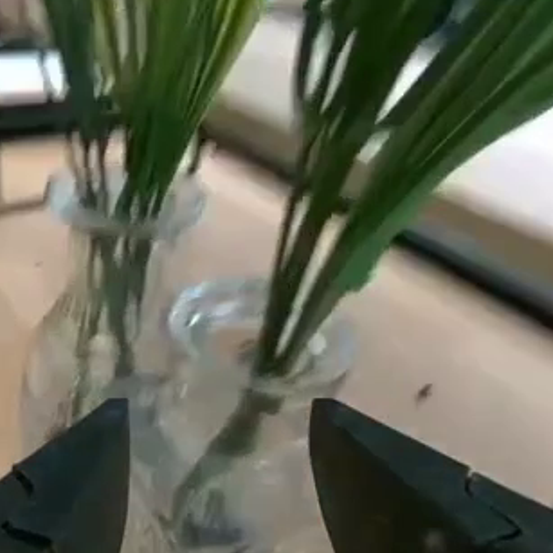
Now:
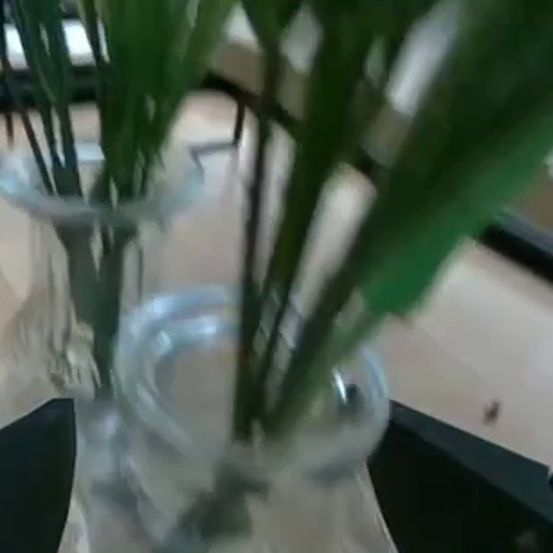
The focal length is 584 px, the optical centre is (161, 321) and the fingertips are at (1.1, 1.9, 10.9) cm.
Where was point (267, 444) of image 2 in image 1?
[278, 377]
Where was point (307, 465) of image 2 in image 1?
[302, 393]
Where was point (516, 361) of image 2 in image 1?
[441, 350]
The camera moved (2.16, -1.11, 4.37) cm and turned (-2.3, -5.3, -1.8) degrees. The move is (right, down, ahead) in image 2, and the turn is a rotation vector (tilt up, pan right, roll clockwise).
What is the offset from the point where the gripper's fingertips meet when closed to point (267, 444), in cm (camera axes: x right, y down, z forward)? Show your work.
Match in image 1: (278, 377)
Lens distortion: small
With the camera's turn undone = (278, 377) rotated by (2.3, 5.3, 1.8) degrees = (333, 359)
Parallax in y = 359 - 444 = -85 px
Pixels from centre = 359 - 321 = 38 px
Depth = (focal length * move down - pixels from centre * move ahead) / parallax = (584 * (-1.11) - 38 * 4.37) / (-85) = (-648.24 - 166.06) / (-85) = -814.3 / (-85) = 9.6 cm
Right of the camera = (x - centre x) * depth / focal length = (267 - 161) * 9.6 / 584 = 1.7 cm
Down from the camera = (y - centre y) * depth / focal length = (444 - 321) * 9.6 / 584 = 2.0 cm
Offset = (right, down, depth) - fingertips = (1.7, 2.0, 9.6) - (1.1, 1.9, 10.9) = (0.6, 0.1, -1.3) cm
Between the fingers? yes
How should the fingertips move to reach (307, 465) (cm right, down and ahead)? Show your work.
Match in image 1: (302, 393)
Lens distortion: small
With the camera's turn undone = (302, 393) rotated by (2.3, 5.3, 1.8) degrees = (358, 376)
Parallax in y = 376 - 465 = -89 px
Pixels from centre = 376 - 321 = 55 px
Depth = (focal length * move down - pixels from centre * move ahead) / parallax = (584 * (-1.11) - 55 * 4.37) / (-89) = (-648.24 - 240.35) / (-89) = -888.59 / (-89) = 10.0 cm
Right of the camera = (x - centre x) * depth / focal length = (307 - 161) * 10.0 / 584 = 2.5 cm
Down from the camera = (y - centre y) * depth / focal length = (465 - 321) * 10.0 / 584 = 2.5 cm
Offset = (right, down, depth) - fingertips = (2.5, 2.5, 10.0) - (1.1, 1.9, 10.9) = (1.4, 0.6, -0.9) cm
Between the fingers? yes
